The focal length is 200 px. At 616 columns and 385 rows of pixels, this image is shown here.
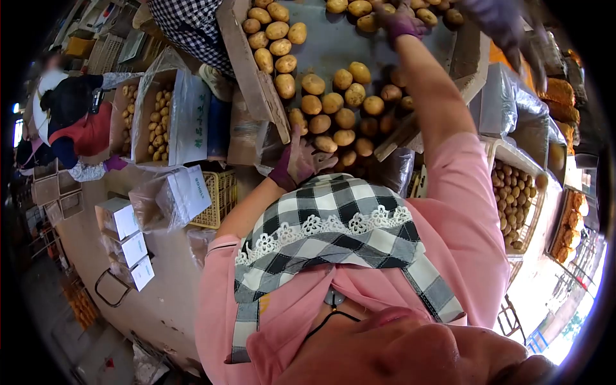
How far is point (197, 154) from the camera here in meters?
0.795

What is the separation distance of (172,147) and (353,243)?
0.726 metres

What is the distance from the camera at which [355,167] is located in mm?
716

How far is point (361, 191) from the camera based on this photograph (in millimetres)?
252

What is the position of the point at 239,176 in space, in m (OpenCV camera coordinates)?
(-0.508, -0.116, 1.403)

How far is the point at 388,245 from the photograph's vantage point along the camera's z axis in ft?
0.607

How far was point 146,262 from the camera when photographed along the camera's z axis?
52.54 inches

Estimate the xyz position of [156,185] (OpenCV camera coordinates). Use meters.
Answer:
(-0.732, -0.036, 0.751)

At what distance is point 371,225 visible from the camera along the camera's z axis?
0.206 m

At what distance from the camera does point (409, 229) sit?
19.1 centimetres

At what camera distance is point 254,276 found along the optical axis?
19.7cm

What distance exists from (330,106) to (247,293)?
0.383 metres

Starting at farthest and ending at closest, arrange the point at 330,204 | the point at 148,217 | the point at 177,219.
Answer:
the point at 148,217 > the point at 177,219 > the point at 330,204

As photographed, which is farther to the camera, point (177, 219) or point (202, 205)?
point (202, 205)

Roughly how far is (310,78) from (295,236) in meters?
0.331

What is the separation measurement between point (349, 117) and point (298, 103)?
0.399 ft

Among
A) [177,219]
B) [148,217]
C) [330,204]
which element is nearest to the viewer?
[330,204]

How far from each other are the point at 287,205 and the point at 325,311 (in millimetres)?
144

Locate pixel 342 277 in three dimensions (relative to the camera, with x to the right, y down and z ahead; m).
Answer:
(0.032, 0.081, 0.175)

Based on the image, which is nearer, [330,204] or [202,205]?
[330,204]

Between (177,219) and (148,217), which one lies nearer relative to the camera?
(177,219)

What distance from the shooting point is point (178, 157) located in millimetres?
656

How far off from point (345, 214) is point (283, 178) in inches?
7.67
